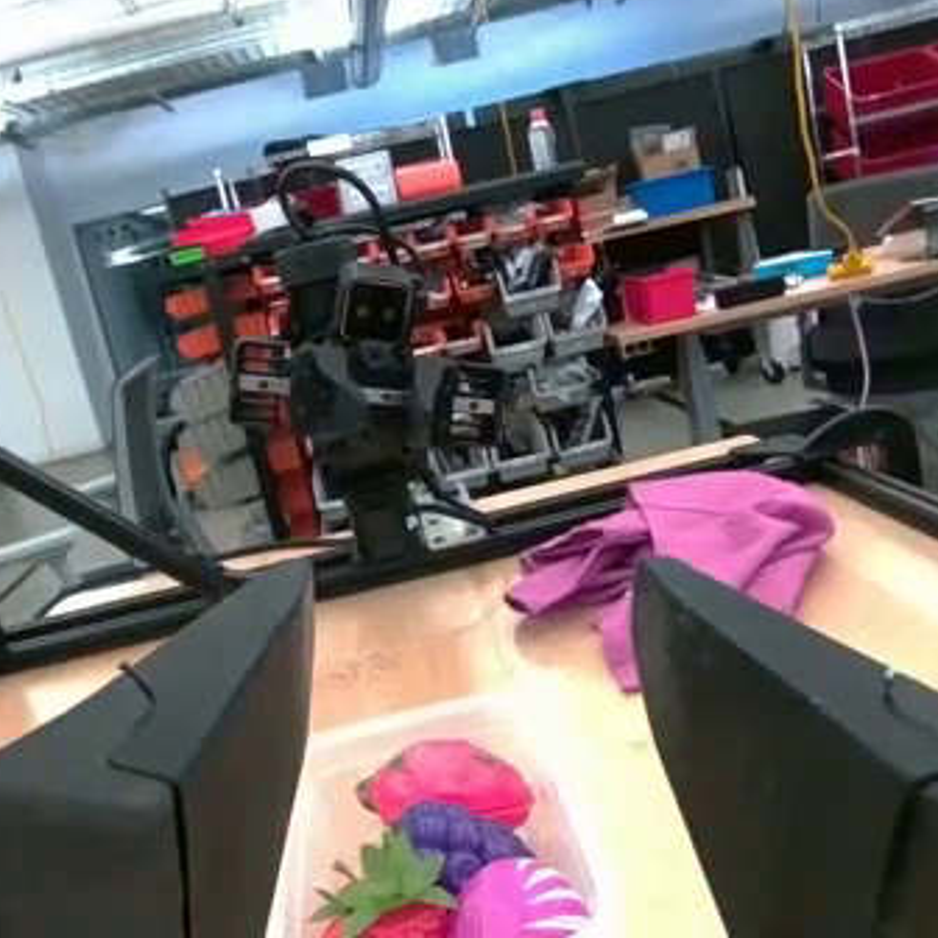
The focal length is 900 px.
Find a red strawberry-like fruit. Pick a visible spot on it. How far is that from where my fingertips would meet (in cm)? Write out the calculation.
Where the fingertips would meet: at (470, 593), depth ≈ 10.9 cm
Red strawberry-like fruit: at (445, 771), depth ≈ 39.5 cm
Ahead = object depth - fingertip depth = 39.5 - 10.9 = 28.6 cm
Right of the fingertips ≈ 1.7 cm
Down from the fingertips ≈ 12.7 cm
Total distance = √(ahead² + right² + down²) = √(28.6² + 1.7² + 12.7²) = 31.3 cm
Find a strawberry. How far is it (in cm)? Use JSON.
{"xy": [395, 883], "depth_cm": 32.2}
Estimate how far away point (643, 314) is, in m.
2.45
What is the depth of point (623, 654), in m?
0.53
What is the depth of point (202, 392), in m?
2.82
